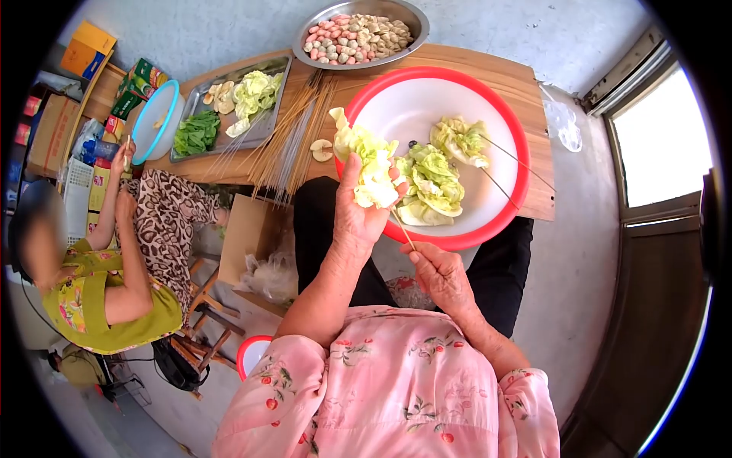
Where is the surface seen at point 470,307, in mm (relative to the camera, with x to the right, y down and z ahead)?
(140, 103, 267)

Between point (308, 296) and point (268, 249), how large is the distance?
56.2 cm

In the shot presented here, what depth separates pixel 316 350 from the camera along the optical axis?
0.860ft

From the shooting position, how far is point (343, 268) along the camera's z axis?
31.0cm

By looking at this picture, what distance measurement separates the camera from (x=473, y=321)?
268mm

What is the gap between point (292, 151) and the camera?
554 mm

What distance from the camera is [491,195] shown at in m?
0.448

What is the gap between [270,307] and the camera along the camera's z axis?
0.647m

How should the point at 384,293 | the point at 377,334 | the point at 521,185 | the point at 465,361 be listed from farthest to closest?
1. the point at 384,293
2. the point at 521,185
3. the point at 377,334
4. the point at 465,361

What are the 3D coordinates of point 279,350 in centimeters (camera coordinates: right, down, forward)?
(-10.3, 15.5, 25.5)

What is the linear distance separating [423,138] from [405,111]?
77 millimetres

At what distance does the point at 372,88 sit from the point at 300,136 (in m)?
0.232

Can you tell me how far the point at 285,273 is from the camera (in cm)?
60.4

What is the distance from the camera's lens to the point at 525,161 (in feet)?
1.143

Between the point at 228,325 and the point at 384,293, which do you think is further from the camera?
the point at 228,325

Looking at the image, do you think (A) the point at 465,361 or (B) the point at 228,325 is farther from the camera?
(B) the point at 228,325

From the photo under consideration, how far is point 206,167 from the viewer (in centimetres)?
62.6

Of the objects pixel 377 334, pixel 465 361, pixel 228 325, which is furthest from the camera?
pixel 228 325

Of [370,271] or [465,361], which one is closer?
[465,361]

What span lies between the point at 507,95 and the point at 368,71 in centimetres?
38.8

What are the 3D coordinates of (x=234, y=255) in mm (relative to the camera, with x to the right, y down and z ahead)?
(-427, 92, 701)

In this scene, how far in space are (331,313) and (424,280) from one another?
13.4 centimetres

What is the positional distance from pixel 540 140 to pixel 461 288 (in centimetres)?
48.6
